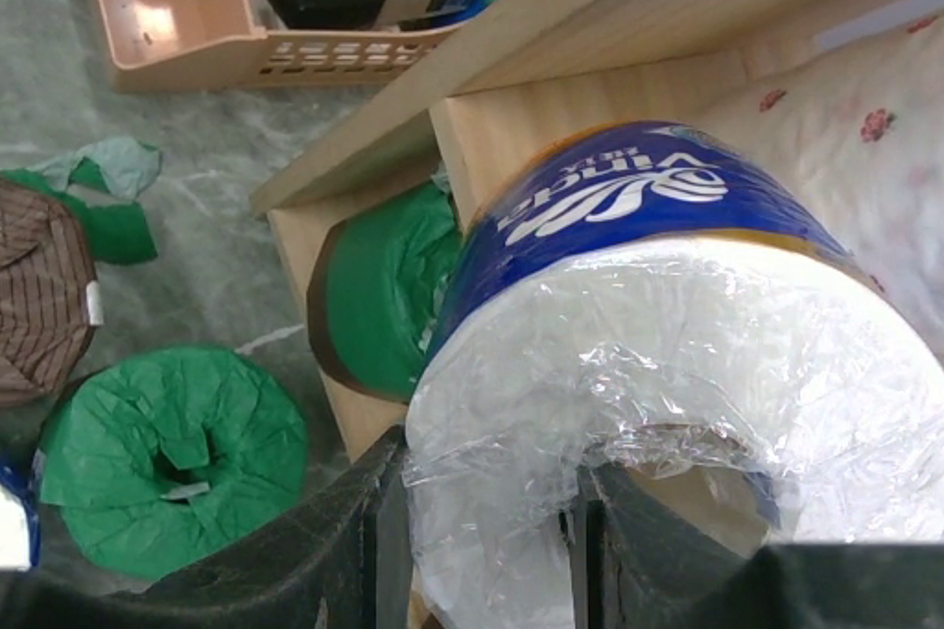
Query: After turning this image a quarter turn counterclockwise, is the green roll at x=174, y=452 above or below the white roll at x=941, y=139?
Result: below
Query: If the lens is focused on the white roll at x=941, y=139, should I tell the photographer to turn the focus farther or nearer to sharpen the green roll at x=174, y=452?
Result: farther
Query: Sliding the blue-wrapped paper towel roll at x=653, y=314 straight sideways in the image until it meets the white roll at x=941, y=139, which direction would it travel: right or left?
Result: right
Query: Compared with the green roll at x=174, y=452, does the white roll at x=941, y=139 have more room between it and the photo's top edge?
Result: no
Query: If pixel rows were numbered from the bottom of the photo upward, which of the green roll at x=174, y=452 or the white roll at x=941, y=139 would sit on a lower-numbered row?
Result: the green roll
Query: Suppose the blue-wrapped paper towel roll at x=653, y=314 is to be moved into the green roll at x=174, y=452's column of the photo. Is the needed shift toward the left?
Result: yes
